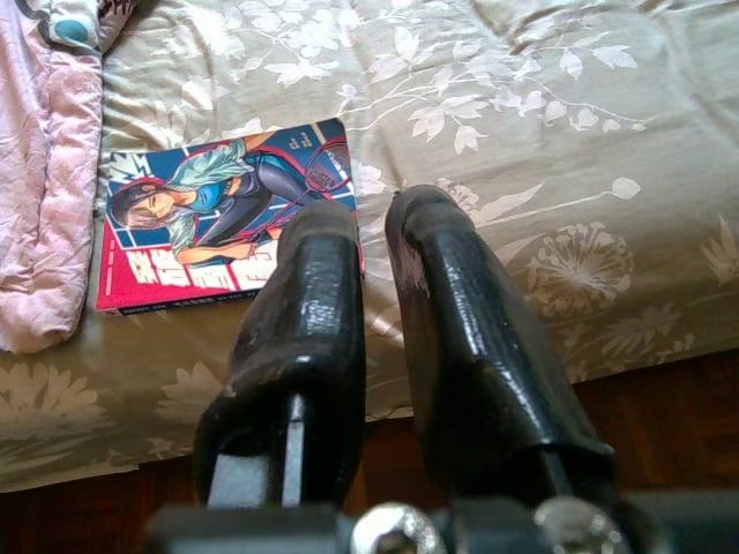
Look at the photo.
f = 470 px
Query: How far does the camera sit from the spot at (x=97, y=302)?
Result: 35 cm, roughly.
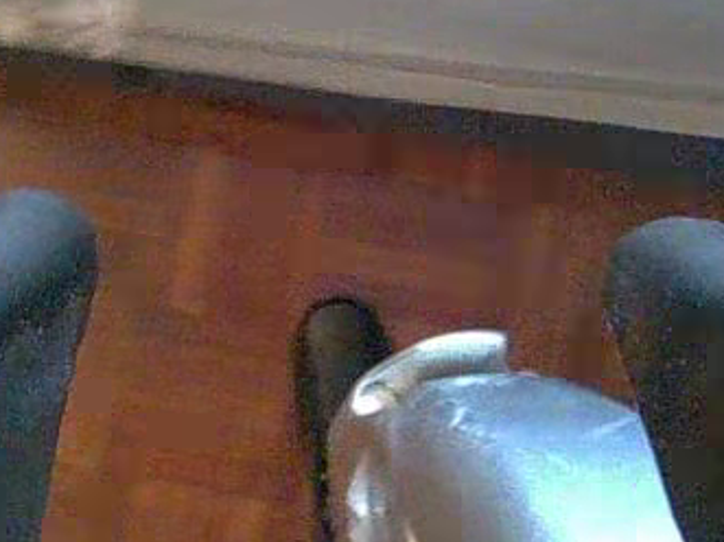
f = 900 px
Query: How far does the camera sit from the spot at (x=709, y=49)?
Result: 33 cm, roughly.
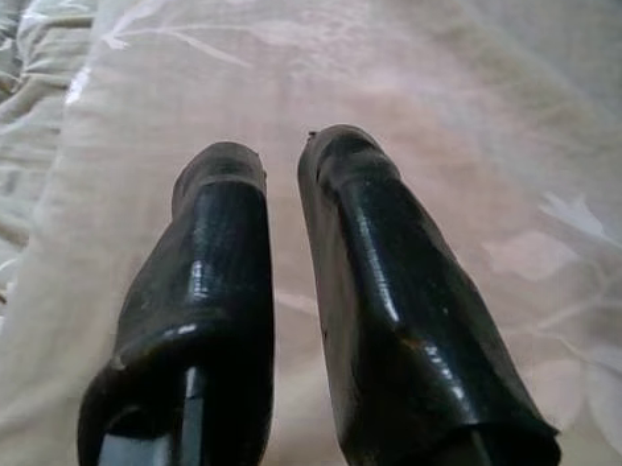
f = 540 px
Query: How far does the camera sit from the spot at (x=618, y=374)?
Result: 19 cm, roughly.
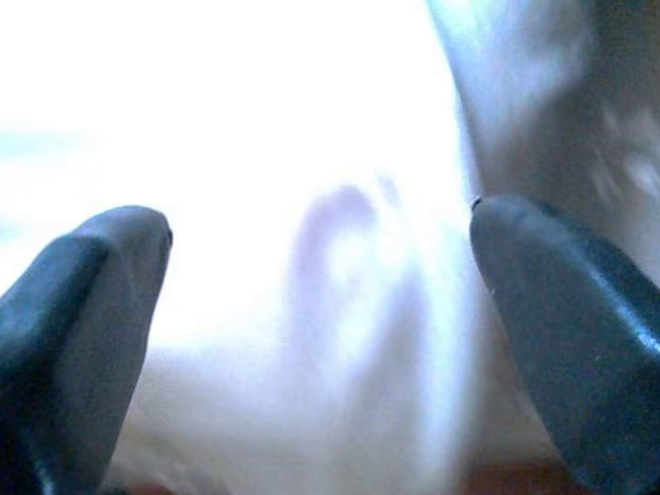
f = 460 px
Query: How far does the camera sit from the spot at (x=51, y=310)?
Result: 6 cm, roughly.
